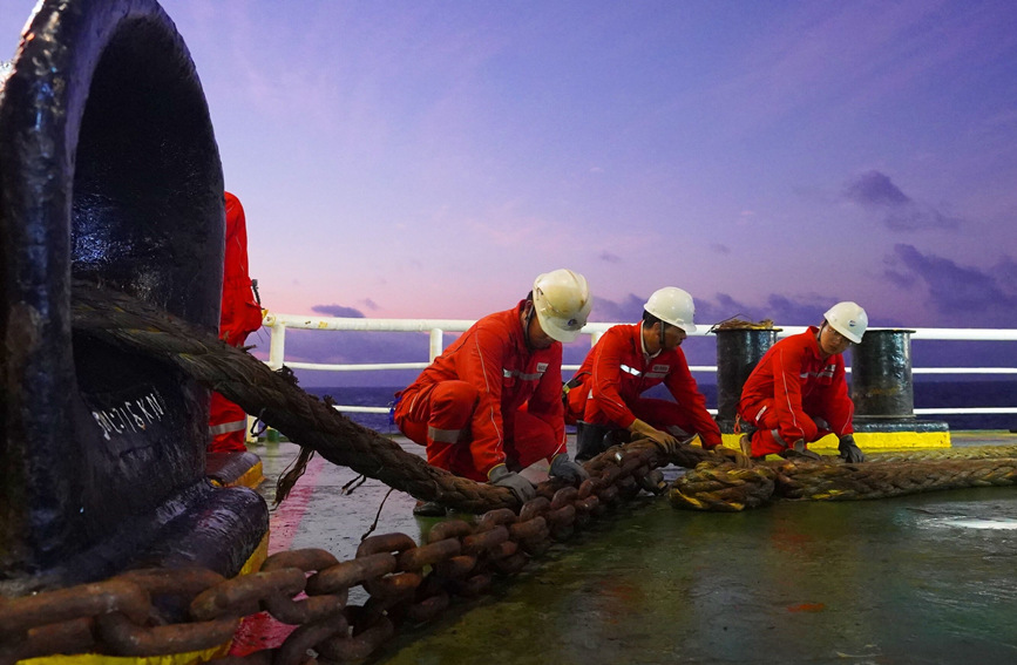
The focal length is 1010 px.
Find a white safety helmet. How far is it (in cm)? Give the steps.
Position in the image: (562, 303)
Endpoints: (558, 270), (565, 341)
Apparent span = √((565 − 558)² + (341 − 270)²) = 71 px
True span ≈ 26.7 cm
Distance = focal length × true span / apparent span = 1010 × 26.7 / 71 = 379.8 cm
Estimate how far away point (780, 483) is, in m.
3.712
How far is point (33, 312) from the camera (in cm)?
182.4
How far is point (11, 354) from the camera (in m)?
1.821
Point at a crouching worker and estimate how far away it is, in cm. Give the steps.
Position in the image: (501, 392)
Endpoints: (426, 514), (574, 272)
Apparent span = √((574 − 426)² + (514 − 272)²) = 284 px
True span ≈ 105.5 cm
Distance = focal length × true span / apparent span = 1010 × 105.5 / 284 = 375.2 cm
